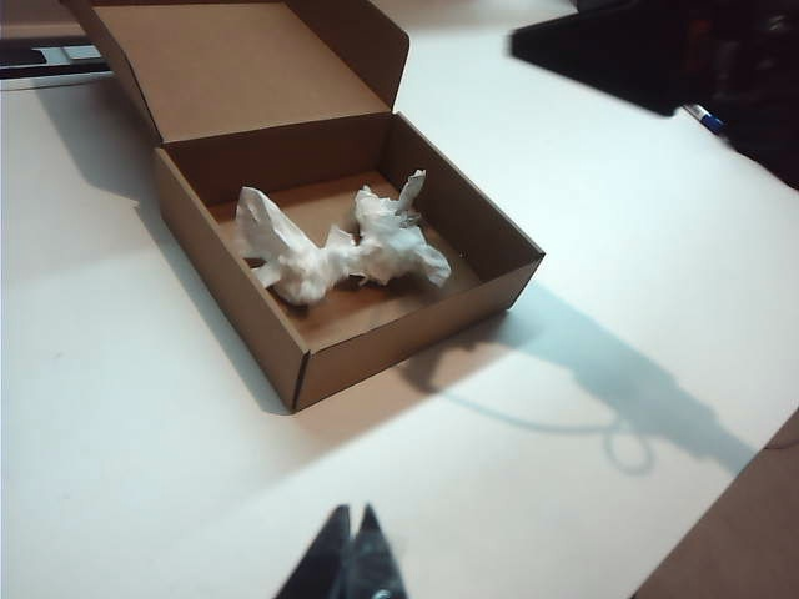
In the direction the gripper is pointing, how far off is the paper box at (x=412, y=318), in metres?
Around 0.230 metres forward.

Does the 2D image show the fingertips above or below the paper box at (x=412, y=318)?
The fingertips appear below the paper box at (x=412, y=318) in the 2D image.

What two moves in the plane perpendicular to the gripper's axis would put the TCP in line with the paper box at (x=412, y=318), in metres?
Move the gripper 0.008 metres right and 0.096 metres down.

